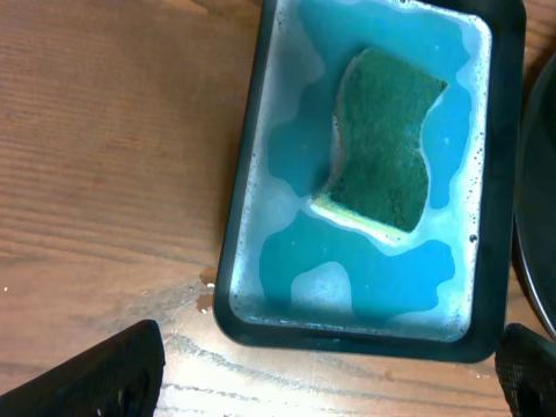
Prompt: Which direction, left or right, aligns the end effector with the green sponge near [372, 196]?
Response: right

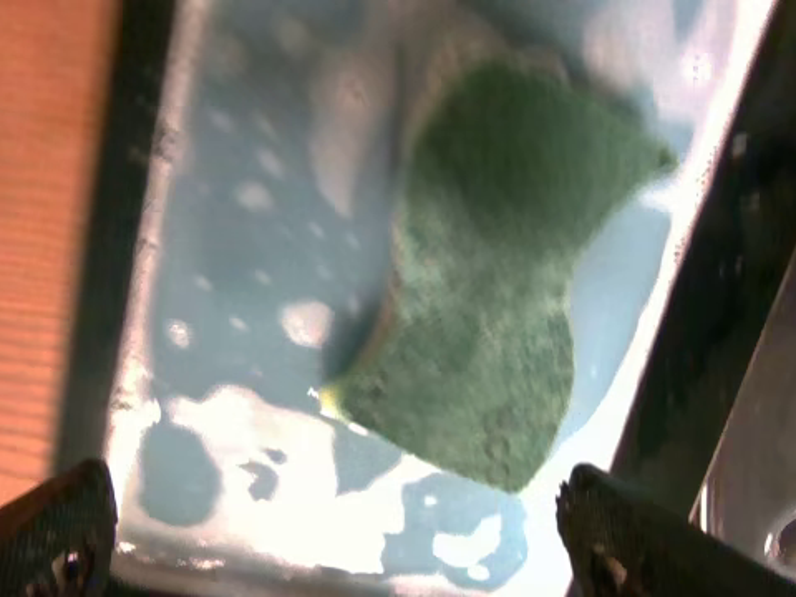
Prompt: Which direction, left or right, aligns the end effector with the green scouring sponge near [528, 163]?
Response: right

